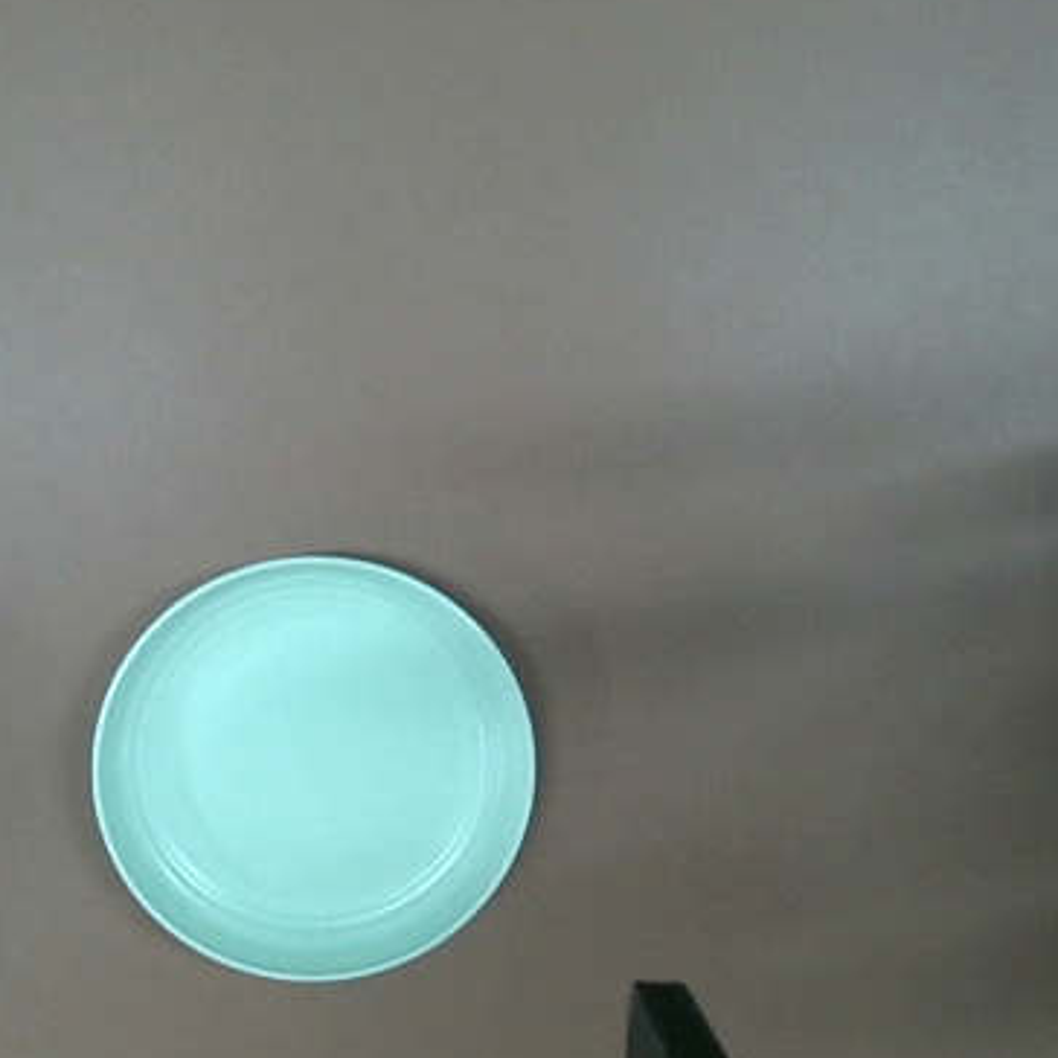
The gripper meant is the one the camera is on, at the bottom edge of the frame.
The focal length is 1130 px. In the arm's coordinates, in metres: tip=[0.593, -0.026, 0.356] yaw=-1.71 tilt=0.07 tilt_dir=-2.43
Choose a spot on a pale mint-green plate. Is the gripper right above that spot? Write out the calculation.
Pale mint-green plate: at (312, 736)
Where the gripper would land: (308, 654)
Error right in the image ≈ 0.000 m
Error up in the image ≈ -0.039 m
Image right, in the arm's axes = (cos(yaw), sin(yaw)) = (cos(-1.71), sin(-1.71)) = (-0.139, -0.990)
Image up, in the arm's axes = (-sin(yaw), cos(yaw)) = (0.990, -0.139)
Move = error right × image right + error up × image up = 0.000 × (-0.139, -0.990) + (-0.039) × (0.990, -0.139) = (-0.039, 0.005) m
Goal = tip + move = (0.593, -0.026) + (-0.039, 0.005) = (0.554, -0.021) m
Distance to move = √((-0.039)² + 0.005²) = 0.039 m
Lined up (within 0.02 m)? 0.039 ≥ 0.02, so no
